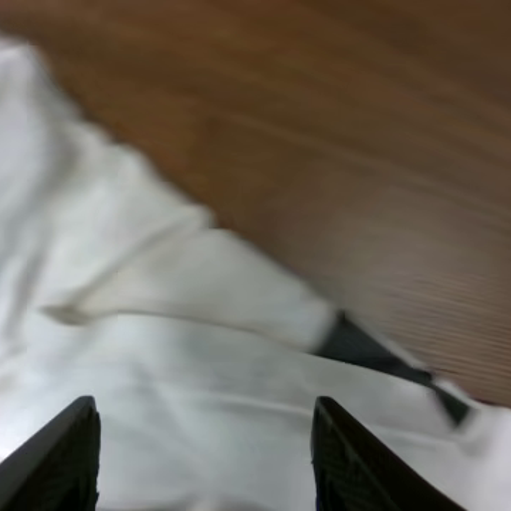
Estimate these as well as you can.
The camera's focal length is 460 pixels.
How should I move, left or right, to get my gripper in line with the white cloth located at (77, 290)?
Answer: Left
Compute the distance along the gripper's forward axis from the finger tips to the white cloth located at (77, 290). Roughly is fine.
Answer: 6 centimeters
